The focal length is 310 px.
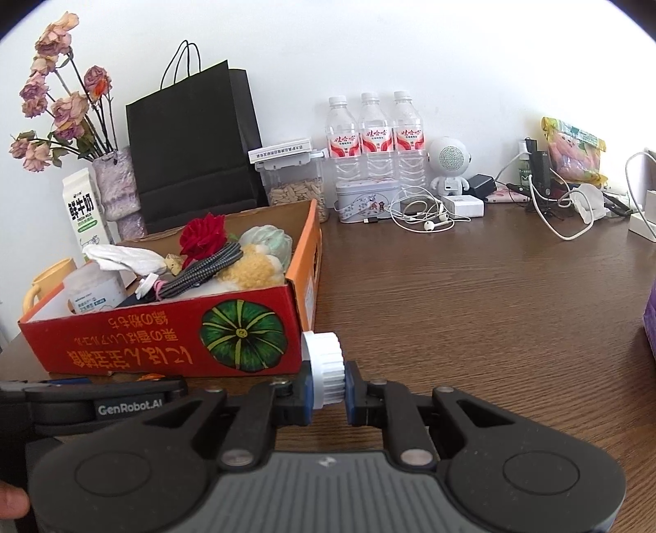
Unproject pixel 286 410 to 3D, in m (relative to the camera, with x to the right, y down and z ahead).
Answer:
(-0.013, 0.035, 0.089)

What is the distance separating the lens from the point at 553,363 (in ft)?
0.56

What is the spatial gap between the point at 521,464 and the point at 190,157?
0.60 metres

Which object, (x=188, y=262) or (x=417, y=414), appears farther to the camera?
(x=188, y=262)

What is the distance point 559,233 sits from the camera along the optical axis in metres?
0.36

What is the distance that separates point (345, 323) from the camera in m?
0.26

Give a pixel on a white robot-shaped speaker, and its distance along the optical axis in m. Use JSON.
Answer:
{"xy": [451, 164], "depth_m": 0.502}

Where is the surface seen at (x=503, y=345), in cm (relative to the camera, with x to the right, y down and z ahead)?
(13.0, 3.7, 19.9)

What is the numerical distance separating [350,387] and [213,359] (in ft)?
0.44

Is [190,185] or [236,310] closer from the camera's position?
[236,310]

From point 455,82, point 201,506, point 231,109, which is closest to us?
point 201,506

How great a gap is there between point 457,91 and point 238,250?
0.56 m

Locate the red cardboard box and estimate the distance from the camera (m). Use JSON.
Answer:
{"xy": [164, 336], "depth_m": 0.192}

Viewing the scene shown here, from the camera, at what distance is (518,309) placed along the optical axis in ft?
0.76

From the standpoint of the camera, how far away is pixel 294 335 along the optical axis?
19.1 cm

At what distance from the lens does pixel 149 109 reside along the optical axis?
0.43 m

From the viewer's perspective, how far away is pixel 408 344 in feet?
0.72

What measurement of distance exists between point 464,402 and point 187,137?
58.1 cm

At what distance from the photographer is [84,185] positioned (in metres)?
0.46
